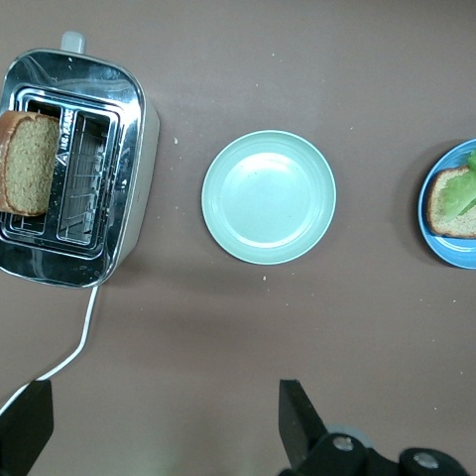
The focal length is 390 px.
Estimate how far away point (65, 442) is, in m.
0.667
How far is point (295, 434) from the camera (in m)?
0.125
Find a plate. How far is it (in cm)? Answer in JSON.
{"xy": [269, 192], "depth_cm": 58.5}
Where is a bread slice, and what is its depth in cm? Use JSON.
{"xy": [24, 144], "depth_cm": 37.3}
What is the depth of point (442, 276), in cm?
61.4
